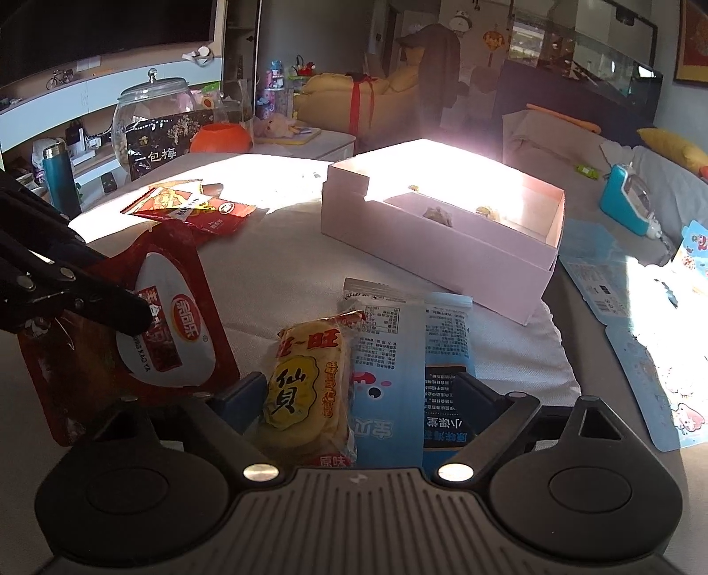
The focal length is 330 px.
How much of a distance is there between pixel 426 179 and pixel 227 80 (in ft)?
8.658

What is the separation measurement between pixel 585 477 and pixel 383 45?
232.05 inches

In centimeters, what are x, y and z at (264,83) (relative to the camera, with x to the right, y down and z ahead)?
(-94.1, -215.2, 266.7)

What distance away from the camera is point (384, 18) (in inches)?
157.01

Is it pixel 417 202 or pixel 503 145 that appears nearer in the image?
pixel 417 202

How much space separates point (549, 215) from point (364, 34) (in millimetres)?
5268

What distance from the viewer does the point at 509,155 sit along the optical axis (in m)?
1.476

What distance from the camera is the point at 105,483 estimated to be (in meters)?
0.040

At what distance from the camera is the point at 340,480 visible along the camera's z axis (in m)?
0.053

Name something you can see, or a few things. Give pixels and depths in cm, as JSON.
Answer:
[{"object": "shallow pale pink cardboard box", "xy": [443, 247], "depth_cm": 23.6}, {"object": "yellow rice-cracker packet", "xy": [305, 389], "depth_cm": 14.1}, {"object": "flat blue-and-white snack bag", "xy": [398, 354], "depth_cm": 18.1}]

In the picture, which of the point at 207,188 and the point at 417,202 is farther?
the point at 207,188

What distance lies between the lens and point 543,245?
0.193 m

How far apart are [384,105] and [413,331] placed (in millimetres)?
1836

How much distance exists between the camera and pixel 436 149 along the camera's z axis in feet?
1.232

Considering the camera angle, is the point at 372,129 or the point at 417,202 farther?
the point at 372,129

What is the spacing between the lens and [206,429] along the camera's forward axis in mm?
67

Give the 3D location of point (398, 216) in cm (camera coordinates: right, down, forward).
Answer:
(3.0, -6.4, 24.5)

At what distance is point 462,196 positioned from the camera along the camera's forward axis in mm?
386
